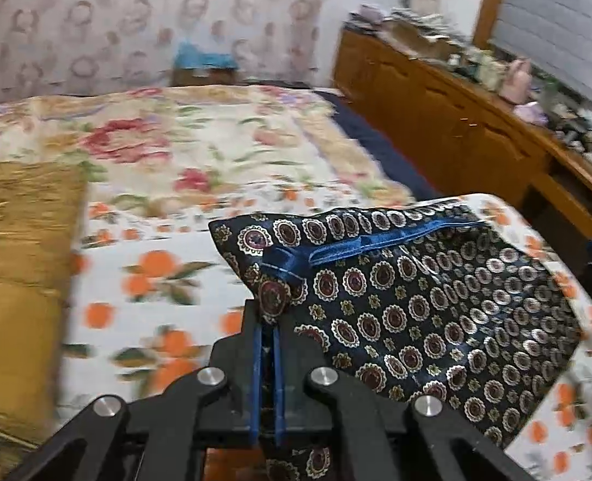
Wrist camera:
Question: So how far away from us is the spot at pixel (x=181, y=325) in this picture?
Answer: 20 centimetres

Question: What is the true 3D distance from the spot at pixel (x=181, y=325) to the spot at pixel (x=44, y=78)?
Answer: 191 centimetres

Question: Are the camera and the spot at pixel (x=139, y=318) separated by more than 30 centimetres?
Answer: No

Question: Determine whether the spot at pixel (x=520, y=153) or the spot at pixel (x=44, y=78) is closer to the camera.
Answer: The spot at pixel (x=520, y=153)

